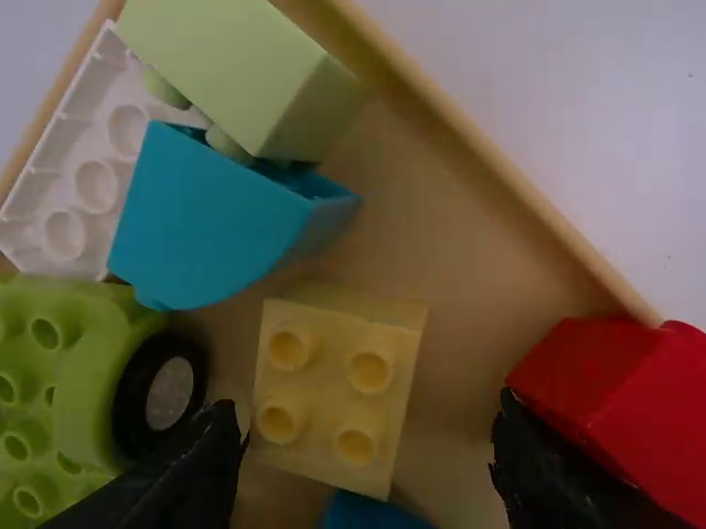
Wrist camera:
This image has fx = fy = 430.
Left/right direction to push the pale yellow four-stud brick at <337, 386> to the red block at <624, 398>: right.
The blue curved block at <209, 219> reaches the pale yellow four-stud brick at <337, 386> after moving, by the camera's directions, 2.1 centimetres right, 3.2 centimetres down and 1.2 centimetres forward.
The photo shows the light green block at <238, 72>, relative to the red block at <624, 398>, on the left.
